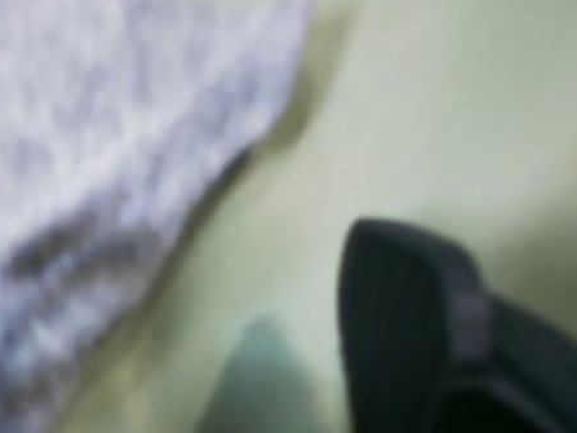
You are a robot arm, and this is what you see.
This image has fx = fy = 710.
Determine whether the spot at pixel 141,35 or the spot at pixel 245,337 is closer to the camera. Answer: Pretty sure it's the spot at pixel 245,337.
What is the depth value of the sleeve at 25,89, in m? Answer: Estimated at 0.150 m.
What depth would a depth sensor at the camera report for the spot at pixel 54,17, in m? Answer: It's 0.156 m away.
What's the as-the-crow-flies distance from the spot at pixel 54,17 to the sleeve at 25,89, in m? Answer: Just about 0.018 m.
